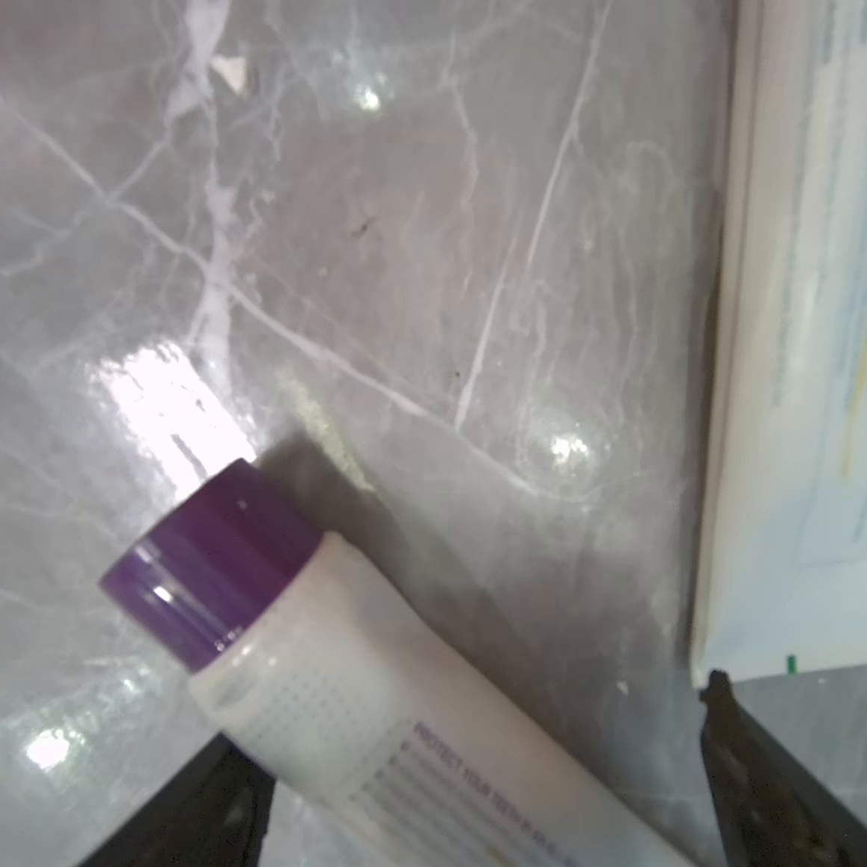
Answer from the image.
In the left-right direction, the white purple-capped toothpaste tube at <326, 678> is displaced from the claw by 1 in to the left.
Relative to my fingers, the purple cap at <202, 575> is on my left.
